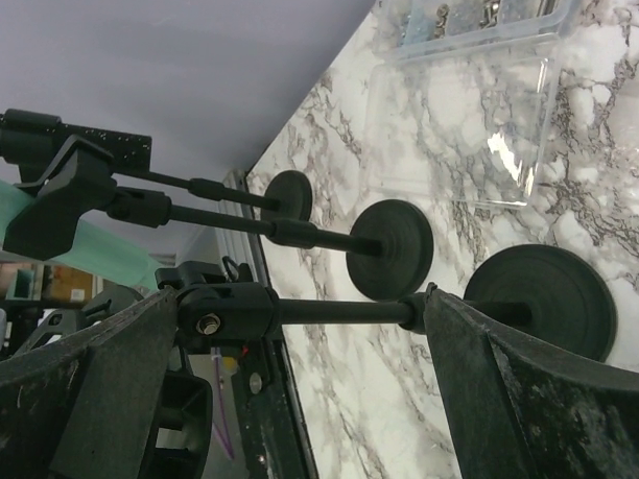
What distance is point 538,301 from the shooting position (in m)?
0.302

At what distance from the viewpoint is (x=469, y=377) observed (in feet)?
0.335

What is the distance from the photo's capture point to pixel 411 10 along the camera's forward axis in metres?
0.457

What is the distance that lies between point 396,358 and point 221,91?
17.98 inches

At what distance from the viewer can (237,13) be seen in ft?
1.722

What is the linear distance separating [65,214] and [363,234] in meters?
0.289

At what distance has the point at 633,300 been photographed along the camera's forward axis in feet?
0.889

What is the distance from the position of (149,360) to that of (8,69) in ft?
1.897

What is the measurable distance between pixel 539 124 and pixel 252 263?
45.3cm

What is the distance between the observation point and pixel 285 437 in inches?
20.74

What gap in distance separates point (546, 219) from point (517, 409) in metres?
0.285

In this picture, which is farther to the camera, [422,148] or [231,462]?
[231,462]

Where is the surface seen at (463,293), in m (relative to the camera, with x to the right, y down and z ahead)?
(0.129, 0.049, 0.368)

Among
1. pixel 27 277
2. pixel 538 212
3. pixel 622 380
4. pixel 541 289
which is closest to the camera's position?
pixel 622 380

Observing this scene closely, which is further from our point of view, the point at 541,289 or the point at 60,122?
the point at 60,122

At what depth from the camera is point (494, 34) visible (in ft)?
1.117

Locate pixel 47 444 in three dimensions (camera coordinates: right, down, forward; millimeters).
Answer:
(-49, 37, 73)

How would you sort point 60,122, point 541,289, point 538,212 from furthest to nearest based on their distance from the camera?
point 60,122
point 538,212
point 541,289

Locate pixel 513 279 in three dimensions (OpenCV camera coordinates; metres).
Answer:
(0.151, 0.031, 0.319)

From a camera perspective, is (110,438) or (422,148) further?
(422,148)

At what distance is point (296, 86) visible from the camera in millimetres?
638

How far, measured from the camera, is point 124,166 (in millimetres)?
404

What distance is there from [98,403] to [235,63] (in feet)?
1.881
